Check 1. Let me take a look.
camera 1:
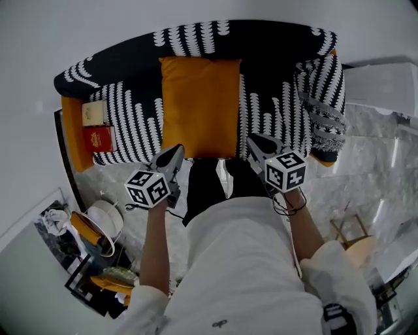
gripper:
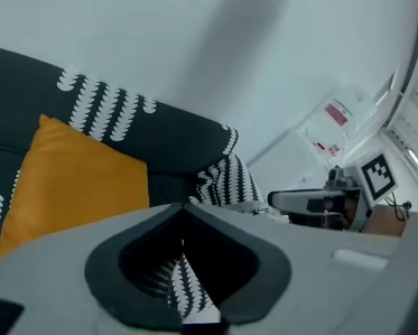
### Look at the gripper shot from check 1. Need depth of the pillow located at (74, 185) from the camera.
333 millimetres

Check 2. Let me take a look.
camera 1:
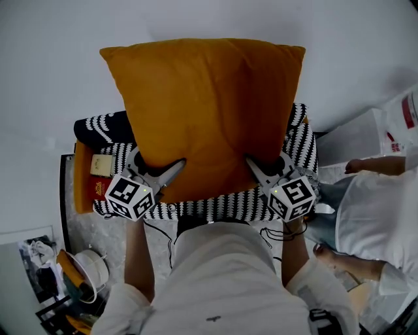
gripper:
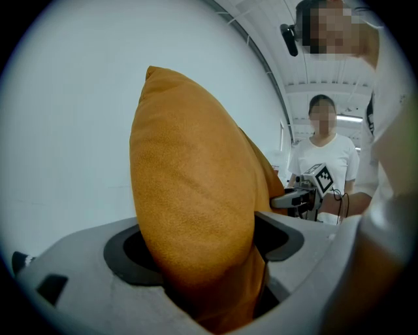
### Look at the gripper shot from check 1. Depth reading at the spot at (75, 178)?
341 millimetres

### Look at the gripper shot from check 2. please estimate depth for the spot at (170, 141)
72 millimetres

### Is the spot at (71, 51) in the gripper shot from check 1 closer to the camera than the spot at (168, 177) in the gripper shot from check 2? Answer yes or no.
No

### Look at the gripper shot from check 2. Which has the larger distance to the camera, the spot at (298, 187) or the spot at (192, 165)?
The spot at (298, 187)

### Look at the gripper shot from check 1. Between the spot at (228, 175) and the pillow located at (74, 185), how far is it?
648 millimetres

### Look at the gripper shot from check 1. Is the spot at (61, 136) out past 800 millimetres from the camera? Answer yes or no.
No

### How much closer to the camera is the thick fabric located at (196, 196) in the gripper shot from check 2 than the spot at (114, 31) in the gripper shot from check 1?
224 millimetres

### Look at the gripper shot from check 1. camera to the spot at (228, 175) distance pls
836 millimetres

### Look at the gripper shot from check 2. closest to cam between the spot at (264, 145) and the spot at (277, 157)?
The spot at (277, 157)

